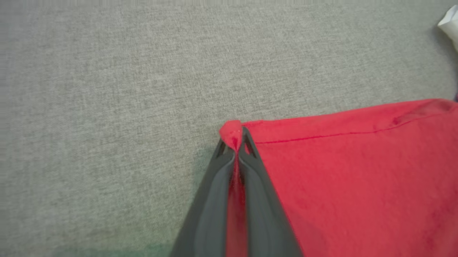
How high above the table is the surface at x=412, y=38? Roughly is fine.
Its height is 0 inches.

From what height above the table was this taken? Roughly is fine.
It's 4 inches up.

